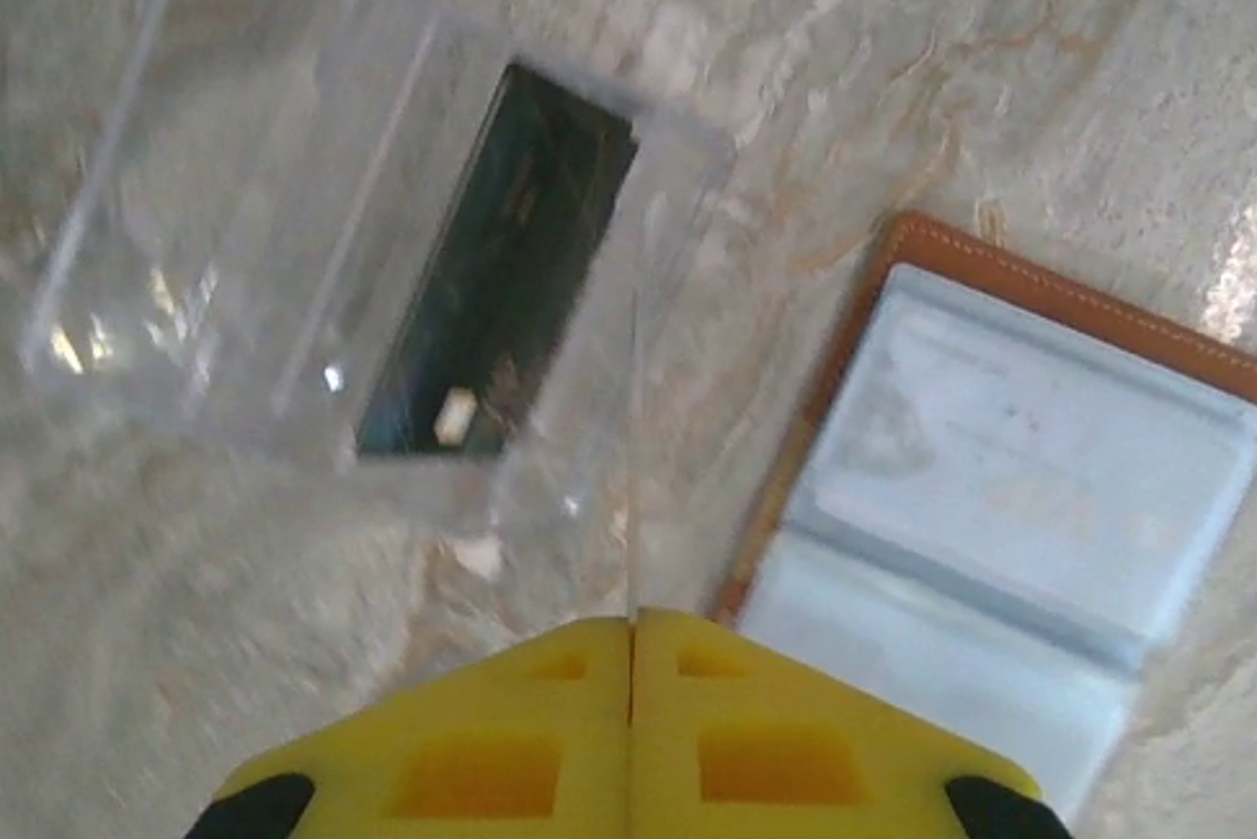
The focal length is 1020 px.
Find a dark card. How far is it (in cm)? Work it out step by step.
Location: (499, 264)
Opposite edges: (430, 456), (577, 95)
Apparent span = √((577 − 430)² + (456 − 95)²) = 390 px
True span ≈ 8.7 cm
Distance = focal length × true span / apparent span = 1020 × 8.7 / 390 = 22.8 cm
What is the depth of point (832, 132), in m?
0.250
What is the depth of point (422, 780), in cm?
6.9
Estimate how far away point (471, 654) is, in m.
0.268
